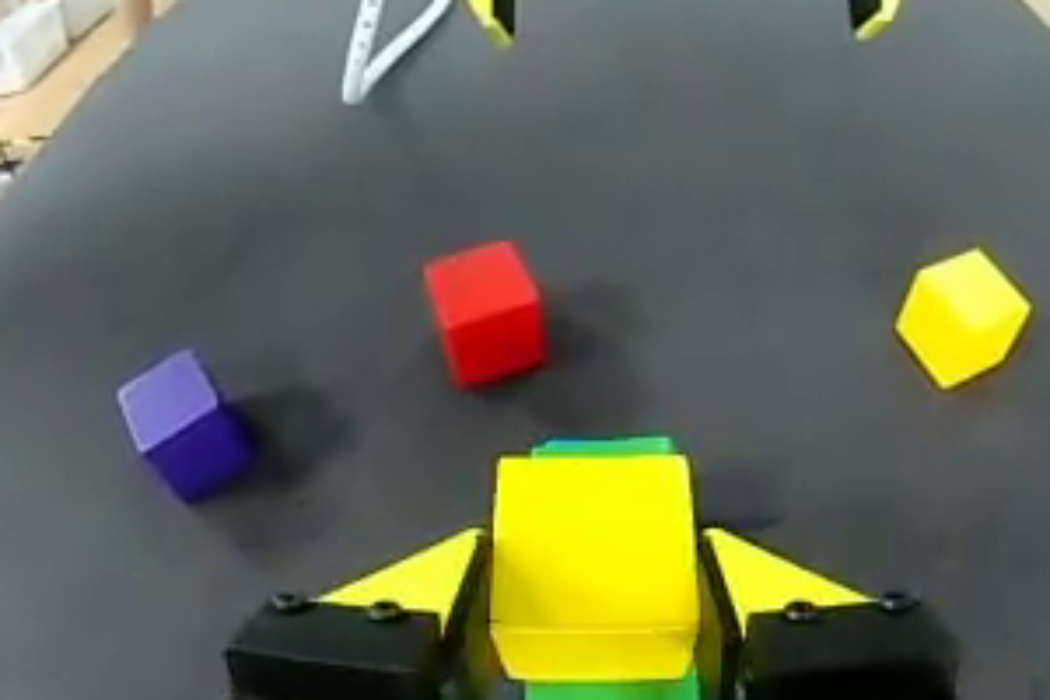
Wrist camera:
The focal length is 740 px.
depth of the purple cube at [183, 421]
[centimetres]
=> In camera coordinates, the purple cube at [183, 421] has a depth of 18.4 cm.
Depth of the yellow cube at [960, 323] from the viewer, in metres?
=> The depth of the yellow cube at [960, 323] is 0.219 m.
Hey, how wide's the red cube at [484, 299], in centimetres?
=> The red cube at [484, 299] measures 3.2 cm across.
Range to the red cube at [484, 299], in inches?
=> Along the camera's viewing axis, the red cube at [484, 299] is 8.7 in out.
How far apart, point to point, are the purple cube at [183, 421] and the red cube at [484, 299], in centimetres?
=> The red cube at [484, 299] lies at a distance from the purple cube at [183, 421] of about 9.9 cm.
